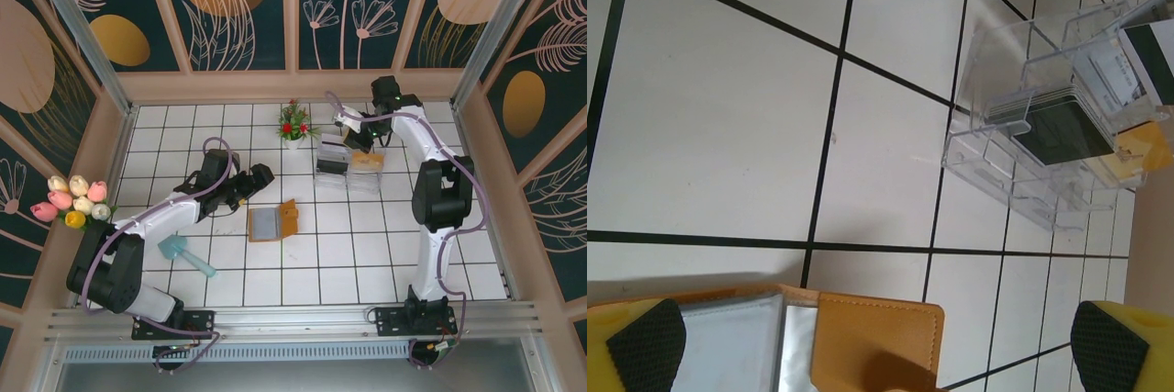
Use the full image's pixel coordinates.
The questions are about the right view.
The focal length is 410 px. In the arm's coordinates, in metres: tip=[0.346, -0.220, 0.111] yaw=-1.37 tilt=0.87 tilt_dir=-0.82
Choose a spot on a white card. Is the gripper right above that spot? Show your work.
White card: pixel (1166, 50)
Spot straight below the gripper: (700, 248)
Error right in the picture ≈ 0.222 m
Error up in the picture ≈ 0.098 m
Picture right, in the arm's axes = (cos(yaw), sin(yaw)) = (cos(-1.37), sin(-1.37)) = (0.199, -0.980)
Picture up, in the arm's axes = (-sin(yaw), cos(yaw)) = (0.980, 0.199)
Move = error right × picture right + error up × picture up = 0.222 × (0.199, -0.980) + 0.098 × (0.980, 0.199) = (0.140, -0.198) m
New position = tip + move = (0.346, -0.220) + (0.140, -0.198) = (0.486, -0.418) m
Length of the move = √(0.140² + (-0.198)²) = 0.242 m
Lined up (within 0.02 m)? 0.242 ≥ 0.02, so no
